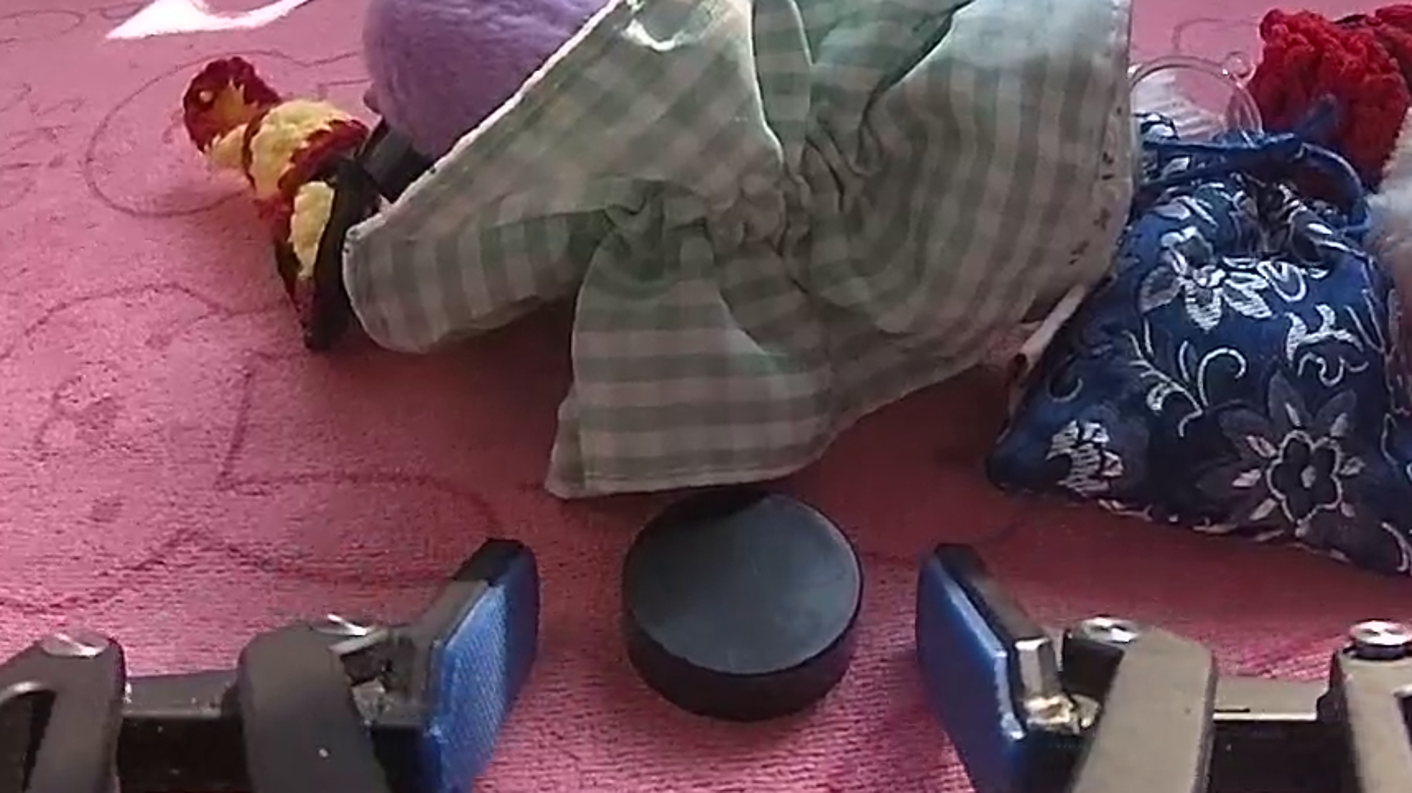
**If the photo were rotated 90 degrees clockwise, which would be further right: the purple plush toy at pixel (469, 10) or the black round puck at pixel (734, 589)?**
the purple plush toy

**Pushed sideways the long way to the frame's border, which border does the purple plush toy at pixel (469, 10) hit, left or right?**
right

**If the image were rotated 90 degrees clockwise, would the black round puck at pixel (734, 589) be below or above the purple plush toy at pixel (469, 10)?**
below

